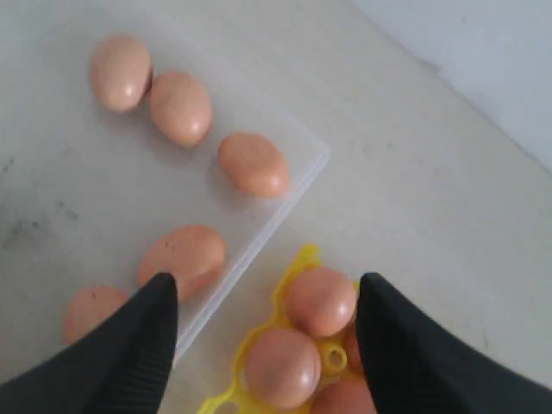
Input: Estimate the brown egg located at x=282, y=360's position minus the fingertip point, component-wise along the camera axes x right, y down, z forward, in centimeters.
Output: 0.5, 6.2, 11.4
